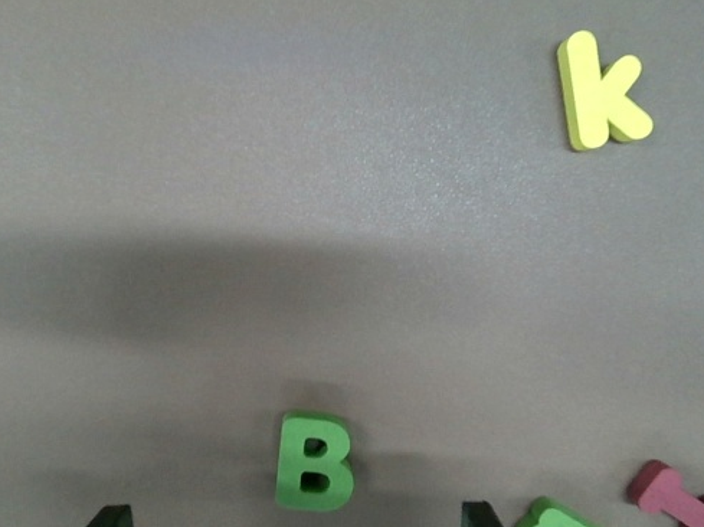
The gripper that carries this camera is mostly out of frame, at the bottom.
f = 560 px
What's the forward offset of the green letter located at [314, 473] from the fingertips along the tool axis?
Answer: Roughly 2.2 centimetres.
